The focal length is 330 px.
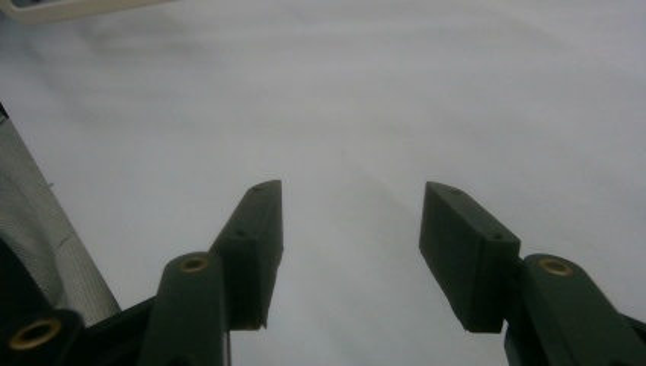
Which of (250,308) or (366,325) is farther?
(366,325)

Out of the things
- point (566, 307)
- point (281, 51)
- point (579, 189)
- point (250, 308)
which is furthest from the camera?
point (281, 51)

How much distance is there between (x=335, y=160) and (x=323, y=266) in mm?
67

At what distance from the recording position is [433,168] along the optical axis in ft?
0.666

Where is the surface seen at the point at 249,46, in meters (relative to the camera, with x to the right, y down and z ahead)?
(-0.059, -0.110, 0.267)

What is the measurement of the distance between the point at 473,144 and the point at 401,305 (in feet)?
0.356

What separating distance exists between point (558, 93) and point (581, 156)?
0.047 metres

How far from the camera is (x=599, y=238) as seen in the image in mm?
176

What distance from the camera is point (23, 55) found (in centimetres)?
29.7

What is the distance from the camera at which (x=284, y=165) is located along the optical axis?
21.7cm

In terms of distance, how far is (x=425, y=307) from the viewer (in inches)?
6.77

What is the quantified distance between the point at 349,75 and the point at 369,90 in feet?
0.067

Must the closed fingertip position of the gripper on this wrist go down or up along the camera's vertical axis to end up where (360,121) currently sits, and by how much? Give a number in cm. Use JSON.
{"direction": "up", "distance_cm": 4.8}

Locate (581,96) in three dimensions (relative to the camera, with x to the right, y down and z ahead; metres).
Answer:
(0.167, -0.056, 0.212)

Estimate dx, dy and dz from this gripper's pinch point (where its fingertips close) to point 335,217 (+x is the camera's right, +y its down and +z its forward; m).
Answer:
(-0.001, 0.014, 0.085)

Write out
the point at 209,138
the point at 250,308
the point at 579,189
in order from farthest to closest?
the point at 209,138 → the point at 579,189 → the point at 250,308

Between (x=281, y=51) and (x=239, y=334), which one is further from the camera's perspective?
(x=281, y=51)

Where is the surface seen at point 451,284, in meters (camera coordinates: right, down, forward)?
(0.031, 0.025, 0.080)

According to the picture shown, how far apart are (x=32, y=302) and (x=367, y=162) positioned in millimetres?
293

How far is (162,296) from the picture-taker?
6.1 cm

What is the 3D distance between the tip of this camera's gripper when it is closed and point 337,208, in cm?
8.7

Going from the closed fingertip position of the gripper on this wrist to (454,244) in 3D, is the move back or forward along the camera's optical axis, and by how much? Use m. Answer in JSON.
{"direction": "back", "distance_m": 0.033}

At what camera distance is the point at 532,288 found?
0.201 feet

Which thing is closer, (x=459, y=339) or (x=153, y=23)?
(x=459, y=339)

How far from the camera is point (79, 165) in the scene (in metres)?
0.238

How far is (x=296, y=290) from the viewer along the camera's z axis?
18.3cm

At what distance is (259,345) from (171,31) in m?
0.264
